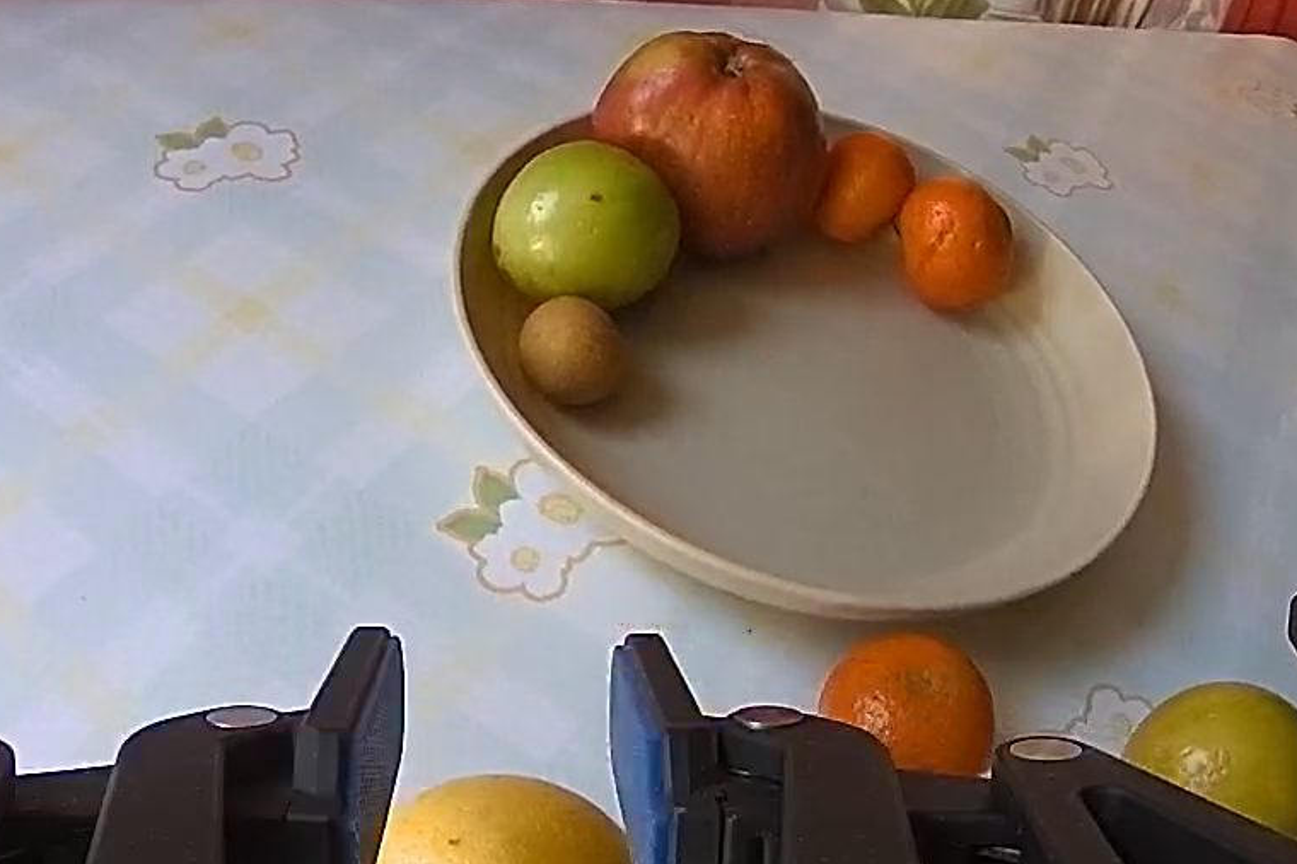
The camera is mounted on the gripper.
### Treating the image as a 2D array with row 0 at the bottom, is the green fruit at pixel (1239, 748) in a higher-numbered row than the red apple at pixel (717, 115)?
no

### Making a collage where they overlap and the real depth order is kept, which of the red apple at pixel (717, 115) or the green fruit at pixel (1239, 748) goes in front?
the green fruit

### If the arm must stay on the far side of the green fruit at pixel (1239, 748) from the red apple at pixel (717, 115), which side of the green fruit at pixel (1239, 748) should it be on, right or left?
right

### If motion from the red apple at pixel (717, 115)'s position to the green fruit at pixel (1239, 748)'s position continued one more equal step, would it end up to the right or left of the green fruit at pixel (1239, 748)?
right

